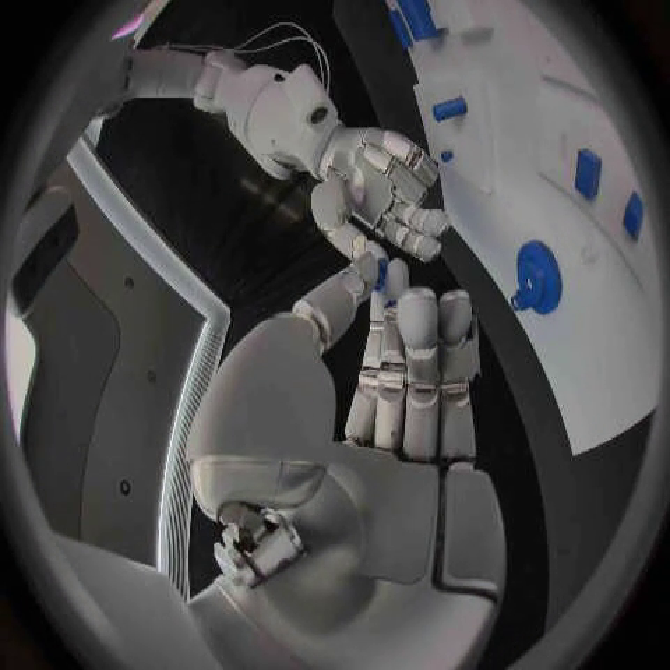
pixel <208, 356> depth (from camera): 1.380 metres.
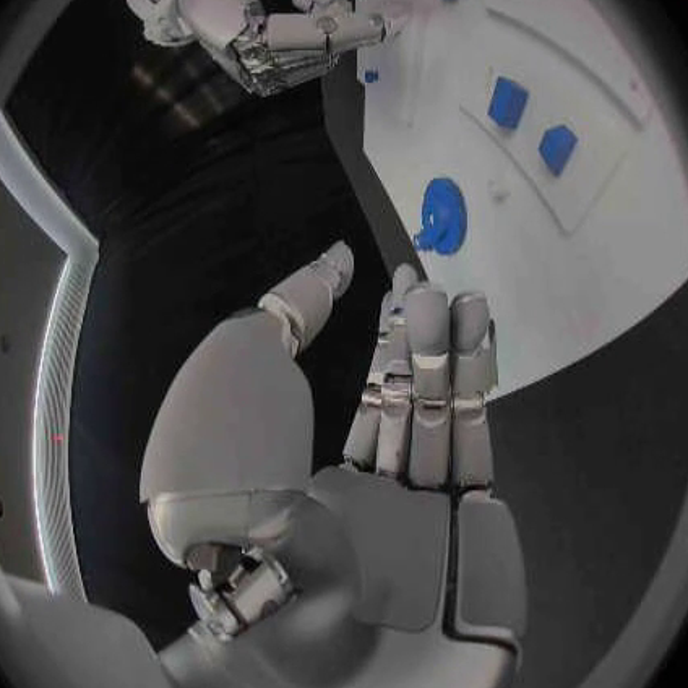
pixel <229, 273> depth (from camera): 0.809 metres.
